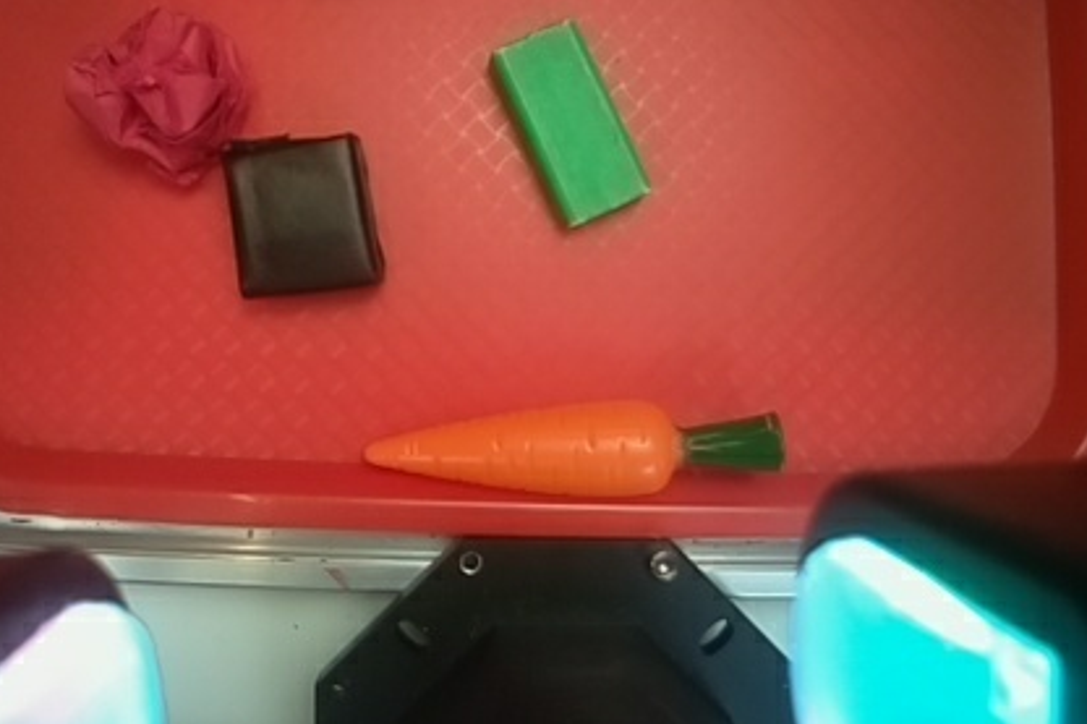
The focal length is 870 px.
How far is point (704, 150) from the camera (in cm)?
26.9
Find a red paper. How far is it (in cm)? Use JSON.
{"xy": [163, 90], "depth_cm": 23.6}
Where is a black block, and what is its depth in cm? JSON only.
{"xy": [304, 215], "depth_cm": 25.3}
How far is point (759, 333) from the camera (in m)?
0.265
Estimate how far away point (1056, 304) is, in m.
0.268
